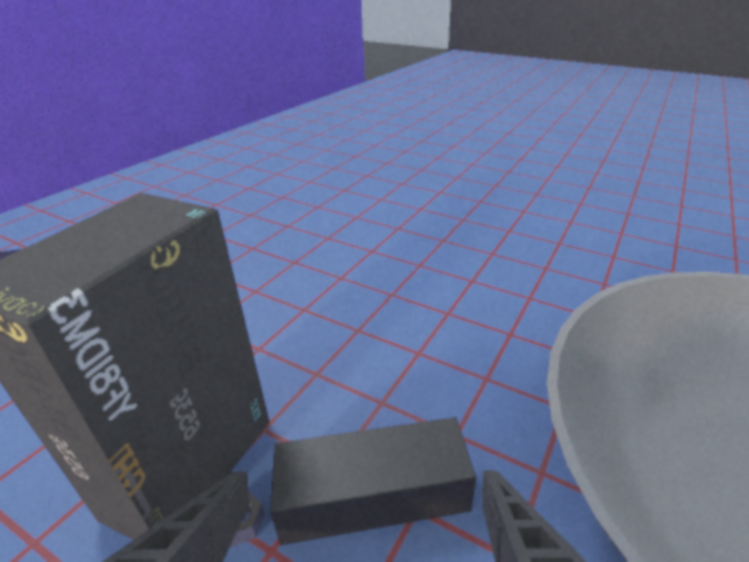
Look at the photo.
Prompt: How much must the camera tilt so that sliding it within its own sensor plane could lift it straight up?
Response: 35°

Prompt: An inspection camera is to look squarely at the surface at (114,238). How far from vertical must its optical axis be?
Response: 0°

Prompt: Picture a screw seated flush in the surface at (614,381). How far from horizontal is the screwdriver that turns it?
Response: 50°

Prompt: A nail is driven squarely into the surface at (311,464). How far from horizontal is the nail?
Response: 90°

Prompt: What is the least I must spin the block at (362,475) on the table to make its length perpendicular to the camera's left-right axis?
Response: 84°

